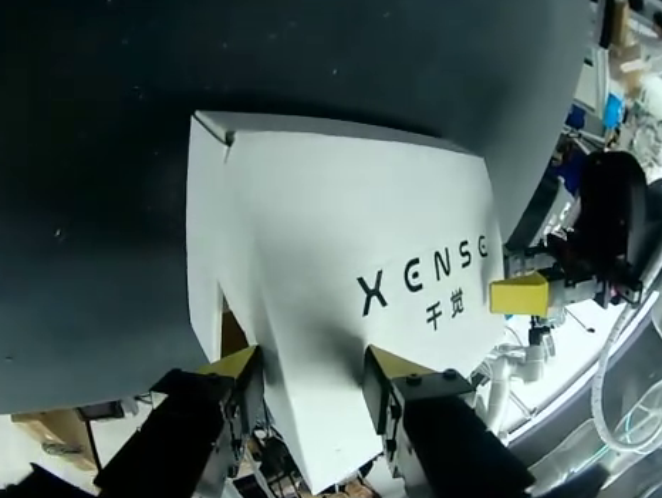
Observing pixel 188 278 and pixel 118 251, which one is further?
pixel 188 278

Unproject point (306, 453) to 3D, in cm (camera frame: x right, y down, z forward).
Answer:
(-0.9, 8.4, 10.3)

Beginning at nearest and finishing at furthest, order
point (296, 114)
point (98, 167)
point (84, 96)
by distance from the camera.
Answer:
point (84, 96)
point (98, 167)
point (296, 114)

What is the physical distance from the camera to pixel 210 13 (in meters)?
0.09

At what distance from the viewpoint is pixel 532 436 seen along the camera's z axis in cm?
315.9

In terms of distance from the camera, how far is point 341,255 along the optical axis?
11.1cm

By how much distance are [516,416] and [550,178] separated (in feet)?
13.85

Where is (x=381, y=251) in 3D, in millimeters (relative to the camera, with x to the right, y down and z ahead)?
(21, 1, 125)

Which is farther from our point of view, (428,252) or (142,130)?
(428,252)

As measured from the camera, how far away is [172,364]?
0.20 m

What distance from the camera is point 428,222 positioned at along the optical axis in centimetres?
14.9

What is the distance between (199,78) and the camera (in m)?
0.10

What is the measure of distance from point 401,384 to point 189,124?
12.8 cm

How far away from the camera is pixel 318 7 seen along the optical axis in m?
0.11

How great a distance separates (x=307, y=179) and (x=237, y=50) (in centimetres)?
6.8

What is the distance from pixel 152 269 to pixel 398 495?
3.72m

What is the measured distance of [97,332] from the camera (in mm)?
138

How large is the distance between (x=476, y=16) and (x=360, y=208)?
0.20m

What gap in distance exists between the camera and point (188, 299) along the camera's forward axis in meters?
0.17

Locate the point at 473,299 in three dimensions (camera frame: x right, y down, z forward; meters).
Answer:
(0.099, 0.035, 0.189)

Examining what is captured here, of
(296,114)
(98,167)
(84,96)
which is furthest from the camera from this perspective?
(296,114)

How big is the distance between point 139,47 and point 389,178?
12.1 centimetres

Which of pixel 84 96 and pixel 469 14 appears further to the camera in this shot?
pixel 469 14
